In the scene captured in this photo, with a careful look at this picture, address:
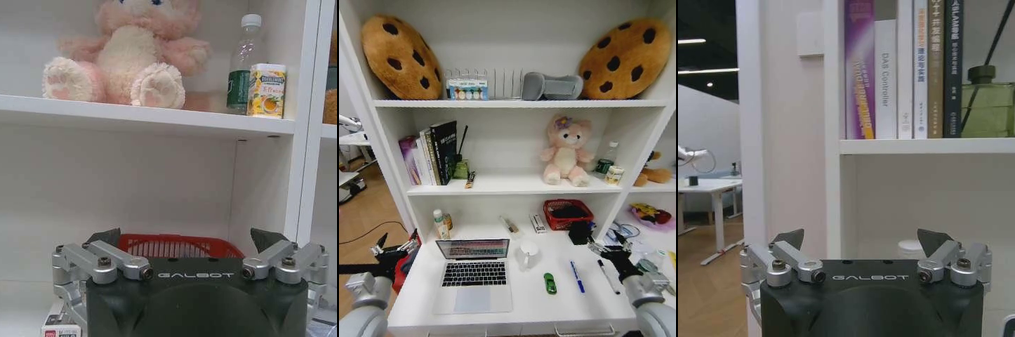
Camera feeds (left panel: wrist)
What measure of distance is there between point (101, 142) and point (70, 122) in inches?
5.76

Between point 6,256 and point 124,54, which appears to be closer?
point 124,54

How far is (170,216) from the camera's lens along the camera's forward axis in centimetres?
58.9

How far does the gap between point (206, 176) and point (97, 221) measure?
248 millimetres

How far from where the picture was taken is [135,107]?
1.093ft

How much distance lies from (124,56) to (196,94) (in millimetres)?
160

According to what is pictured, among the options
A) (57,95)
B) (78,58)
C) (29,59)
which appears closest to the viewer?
(57,95)

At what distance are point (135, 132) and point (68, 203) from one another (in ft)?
0.680

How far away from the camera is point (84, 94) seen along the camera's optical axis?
0.371 meters

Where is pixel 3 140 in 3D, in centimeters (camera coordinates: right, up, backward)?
(-33.1, 5.7, -55.4)

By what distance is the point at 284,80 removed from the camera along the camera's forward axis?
1.237 ft

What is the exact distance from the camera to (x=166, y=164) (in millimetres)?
581

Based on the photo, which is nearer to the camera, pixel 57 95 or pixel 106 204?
pixel 57 95

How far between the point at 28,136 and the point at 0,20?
227 mm

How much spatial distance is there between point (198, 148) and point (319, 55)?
28.8cm

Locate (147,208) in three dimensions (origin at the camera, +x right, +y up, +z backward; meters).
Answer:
(-0.043, -0.086, -0.584)

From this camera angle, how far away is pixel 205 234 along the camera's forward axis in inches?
23.49

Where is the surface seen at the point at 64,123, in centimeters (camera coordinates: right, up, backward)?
(-16.8, 7.3, -44.8)

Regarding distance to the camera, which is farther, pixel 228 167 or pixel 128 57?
pixel 228 167

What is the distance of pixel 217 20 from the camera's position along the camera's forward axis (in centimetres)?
56.4

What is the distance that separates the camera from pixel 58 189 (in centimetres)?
56.8

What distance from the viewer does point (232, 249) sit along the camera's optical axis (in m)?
0.538

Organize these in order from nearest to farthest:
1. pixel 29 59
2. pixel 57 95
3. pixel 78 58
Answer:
1. pixel 57 95
2. pixel 78 58
3. pixel 29 59
